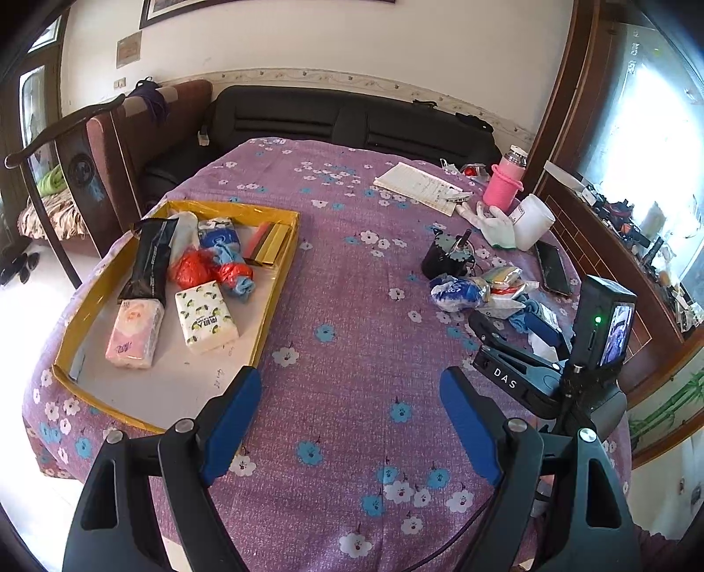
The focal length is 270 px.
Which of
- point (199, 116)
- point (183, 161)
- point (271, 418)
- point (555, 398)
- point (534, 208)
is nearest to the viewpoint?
point (555, 398)

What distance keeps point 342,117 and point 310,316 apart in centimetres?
145.0

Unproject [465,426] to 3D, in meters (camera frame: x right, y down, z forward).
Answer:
(0.042, 0.048, 0.085)

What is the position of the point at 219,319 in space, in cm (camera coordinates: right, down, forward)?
(-12.9, 2.3, 24.3)

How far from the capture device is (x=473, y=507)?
0.579 feet

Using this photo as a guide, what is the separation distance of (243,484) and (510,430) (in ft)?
0.675

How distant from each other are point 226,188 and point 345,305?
364 mm

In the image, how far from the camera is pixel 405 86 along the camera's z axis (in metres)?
1.301

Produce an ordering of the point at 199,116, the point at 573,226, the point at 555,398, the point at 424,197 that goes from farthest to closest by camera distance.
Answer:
the point at 199,116 > the point at 573,226 > the point at 424,197 > the point at 555,398

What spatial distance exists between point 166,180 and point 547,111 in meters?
2.213

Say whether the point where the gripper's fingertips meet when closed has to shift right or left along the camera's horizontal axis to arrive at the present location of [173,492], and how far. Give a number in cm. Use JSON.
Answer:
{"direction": "left", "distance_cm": 4.4}

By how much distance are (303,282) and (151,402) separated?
228mm

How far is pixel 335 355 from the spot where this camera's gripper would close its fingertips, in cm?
14.7

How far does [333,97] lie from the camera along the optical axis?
127.3 cm

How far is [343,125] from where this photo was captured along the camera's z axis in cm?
131.9

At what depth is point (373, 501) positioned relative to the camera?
0.179m

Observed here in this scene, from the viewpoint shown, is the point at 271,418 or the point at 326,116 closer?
the point at 271,418

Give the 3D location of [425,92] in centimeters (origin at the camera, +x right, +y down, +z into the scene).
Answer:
(47.3, -129.3, 131.3)

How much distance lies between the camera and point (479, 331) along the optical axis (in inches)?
8.99

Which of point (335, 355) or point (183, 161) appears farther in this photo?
point (183, 161)

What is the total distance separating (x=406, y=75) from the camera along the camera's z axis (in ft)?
4.106

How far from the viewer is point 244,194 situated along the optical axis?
0.439 m

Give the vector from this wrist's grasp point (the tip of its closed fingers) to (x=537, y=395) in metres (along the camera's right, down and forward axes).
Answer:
(0.130, 0.034, 0.016)

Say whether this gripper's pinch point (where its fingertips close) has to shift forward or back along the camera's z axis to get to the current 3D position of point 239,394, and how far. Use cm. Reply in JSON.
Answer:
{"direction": "back", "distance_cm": 4.0}

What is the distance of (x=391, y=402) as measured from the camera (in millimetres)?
248

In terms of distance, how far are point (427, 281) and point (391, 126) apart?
1.364 meters

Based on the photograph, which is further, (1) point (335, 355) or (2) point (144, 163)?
(2) point (144, 163)
